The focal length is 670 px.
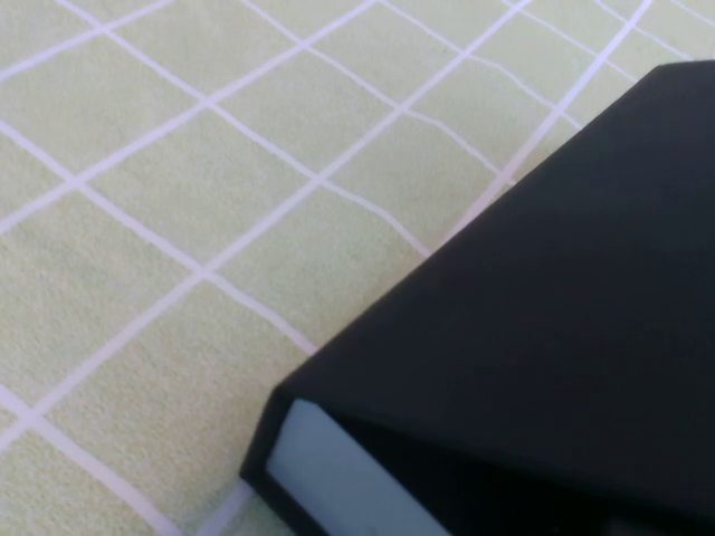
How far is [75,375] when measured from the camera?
13.4 centimetres

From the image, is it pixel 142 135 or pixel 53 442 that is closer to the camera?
pixel 53 442

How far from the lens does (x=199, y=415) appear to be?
135mm

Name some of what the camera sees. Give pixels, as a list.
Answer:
- black case (536, 313)

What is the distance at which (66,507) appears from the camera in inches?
4.67

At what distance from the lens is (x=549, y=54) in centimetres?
26.1

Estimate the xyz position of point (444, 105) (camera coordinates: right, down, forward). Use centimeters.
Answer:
(3.0, -5.7, 22.3)

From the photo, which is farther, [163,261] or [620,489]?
[163,261]

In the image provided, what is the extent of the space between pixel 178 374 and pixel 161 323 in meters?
0.013

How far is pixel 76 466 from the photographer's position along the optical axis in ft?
0.405

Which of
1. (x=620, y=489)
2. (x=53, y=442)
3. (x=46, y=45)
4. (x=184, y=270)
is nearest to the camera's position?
(x=620, y=489)

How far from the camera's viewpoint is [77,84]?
184 mm

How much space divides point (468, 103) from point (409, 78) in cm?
2.2

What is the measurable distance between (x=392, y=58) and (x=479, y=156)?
0.050m

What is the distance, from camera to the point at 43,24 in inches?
7.68

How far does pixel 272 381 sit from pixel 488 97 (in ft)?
0.452

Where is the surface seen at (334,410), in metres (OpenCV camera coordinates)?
(-0.003, 0.021, 0.104)

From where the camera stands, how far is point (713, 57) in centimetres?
29.8
